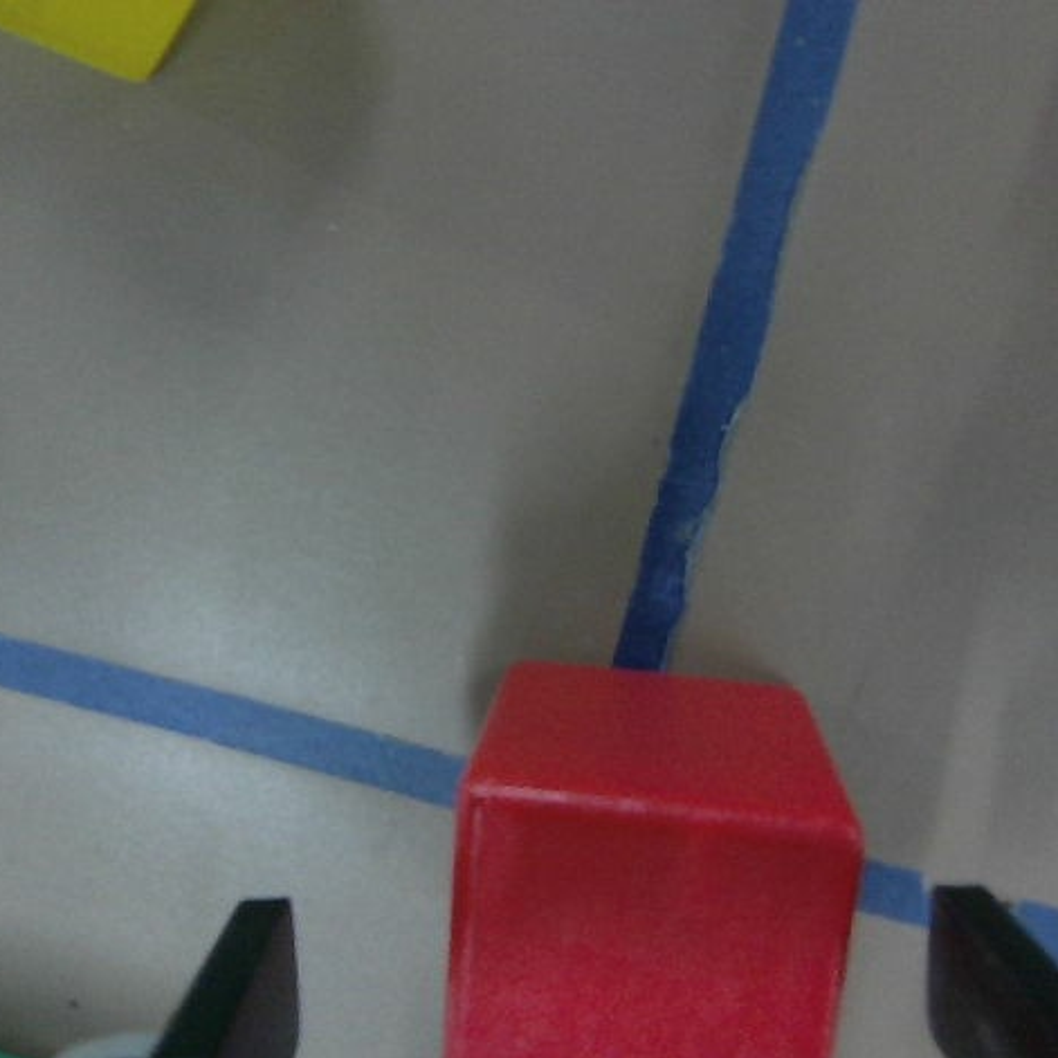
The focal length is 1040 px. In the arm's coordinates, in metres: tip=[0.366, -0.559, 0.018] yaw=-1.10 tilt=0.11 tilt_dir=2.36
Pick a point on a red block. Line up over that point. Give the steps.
Red block: at (661, 863)
Going straight down, the gripper lands at: (604, 915)
Gap right in the picture ≈ 0.009 m
Gap up in the picture ≈ 0.022 m
Picture right, in the arm's axes = (cos(yaw), sin(yaw)) = (cos(-1.10), sin(-1.10)) = (0.454, -0.891)
Picture up, in the arm's axes = (-sin(yaw), cos(yaw)) = (0.891, 0.454)
Move = gap right × picture right + gap up × picture up = 0.009 × (0.454, -0.891) + 0.022 × (0.891, 0.454) = (0.024, 0.002) m
Goal = tip + move = (0.366, -0.559) + (0.024, 0.002) = (0.390, -0.557) m
Distance to move = √(0.024² + 0.002²) = 0.024 m
Lined up before moving (within 0.02 m)? 0.024 ≥ 0.02, so no
